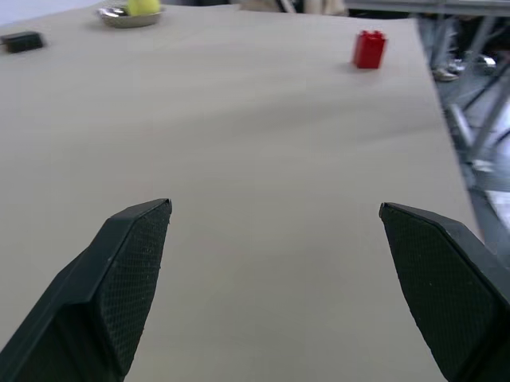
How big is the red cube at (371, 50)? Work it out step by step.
Real size: about 3.6 cm
Opposite edges: (356, 46), (383, 53)
Size in the image = sqrt((383 - 356)^2 + (53 - 46)^2) = 28 px
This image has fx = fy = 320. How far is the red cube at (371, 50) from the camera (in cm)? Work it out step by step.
Depth = focal length * real size / size in the image = 320 * 3.6 / 28 = 41.1 cm
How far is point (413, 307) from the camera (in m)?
0.080
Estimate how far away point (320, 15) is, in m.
0.765
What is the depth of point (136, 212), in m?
0.080
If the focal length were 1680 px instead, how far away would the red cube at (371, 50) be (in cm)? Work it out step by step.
Depth = focal length * real size / size in the image = 1680 * 3.6 / 28 = 216.0 cm
